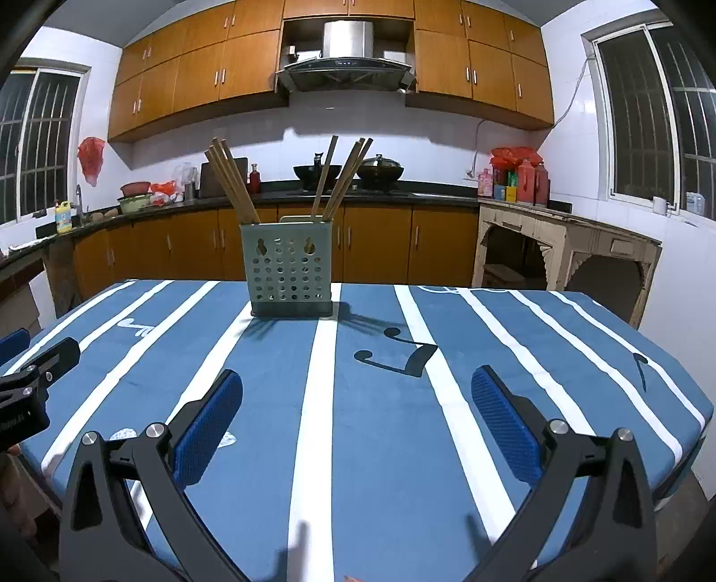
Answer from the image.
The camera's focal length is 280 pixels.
Q: Say which is nearer to the lens: the point at (251, 332) or the point at (435, 115).
A: The point at (251, 332).
Q: Say which is nearer to the lens: the point at (470, 224) or the point at (387, 511).
A: The point at (387, 511).
Q: Say which is nearer to the lens: the point at (363, 500) or the point at (398, 65).
A: The point at (363, 500).
Q: distance from camera to the point at (195, 230)?
A: 1.49 meters.
Q: Any idea how far the point at (387, 511) is from the point at (470, 224)?
A: 1.61 meters.
Q: What's the 3D distance the point at (363, 500) to the point at (251, 332)?
A: 0.28 meters.
